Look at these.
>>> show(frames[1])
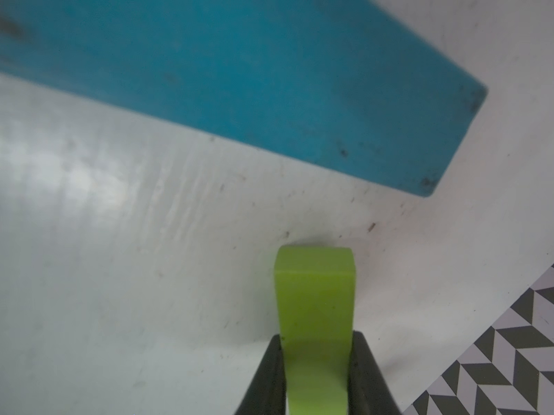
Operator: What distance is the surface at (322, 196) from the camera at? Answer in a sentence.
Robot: The surface at (322, 196) sits 2.7 inches from the camera.
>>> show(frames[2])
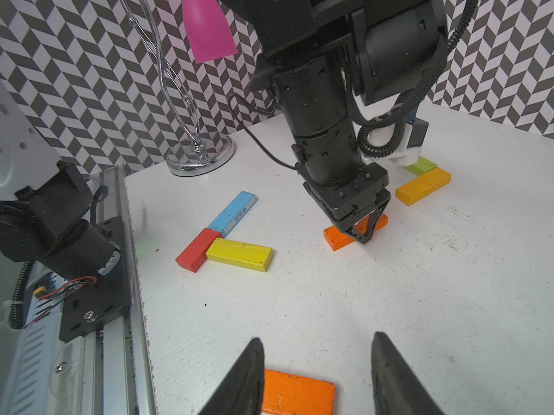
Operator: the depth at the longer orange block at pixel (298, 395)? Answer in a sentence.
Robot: Seen from the camera, the longer orange block at pixel (298, 395) lies at a depth of 7.6 inches.
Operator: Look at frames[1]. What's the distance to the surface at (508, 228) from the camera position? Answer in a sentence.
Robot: The distance from the camera to the surface at (508, 228) is 4.4 inches.
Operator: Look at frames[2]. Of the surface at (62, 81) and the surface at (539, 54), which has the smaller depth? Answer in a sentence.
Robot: Of the surface at (62, 81) and the surface at (539, 54), the one in front from the camera's view is the surface at (539, 54).
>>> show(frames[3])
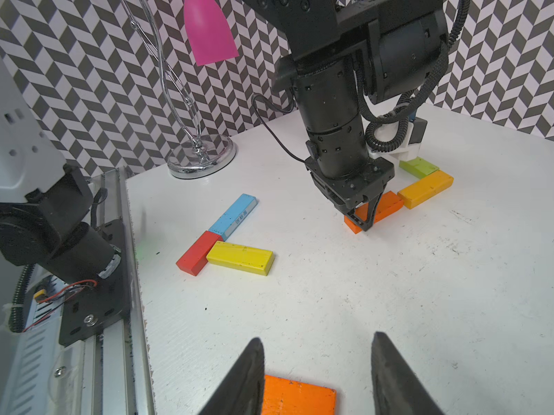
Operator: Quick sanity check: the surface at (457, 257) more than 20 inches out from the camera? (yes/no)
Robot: no
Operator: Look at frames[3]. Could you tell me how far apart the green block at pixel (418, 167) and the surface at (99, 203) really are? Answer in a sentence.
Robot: As the crow flies, the green block at pixel (418, 167) to the surface at (99, 203) is 22.9 inches.
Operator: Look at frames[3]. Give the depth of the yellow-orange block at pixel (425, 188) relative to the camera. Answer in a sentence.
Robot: The yellow-orange block at pixel (425, 188) is at a depth of 13.0 inches.
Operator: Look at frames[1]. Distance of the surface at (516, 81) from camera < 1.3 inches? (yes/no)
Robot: no
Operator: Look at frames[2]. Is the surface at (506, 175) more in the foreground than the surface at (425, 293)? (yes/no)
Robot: no
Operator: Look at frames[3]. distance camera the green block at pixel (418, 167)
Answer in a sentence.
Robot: The green block at pixel (418, 167) appears at a camera distance of 14.8 inches.
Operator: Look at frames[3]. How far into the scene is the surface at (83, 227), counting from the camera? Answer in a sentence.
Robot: The surface at (83, 227) is at a depth of 12.2 inches.
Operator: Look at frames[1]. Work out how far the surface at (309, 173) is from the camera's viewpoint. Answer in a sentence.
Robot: From where the picture was taken, the surface at (309, 173) is about 2.5 inches away.
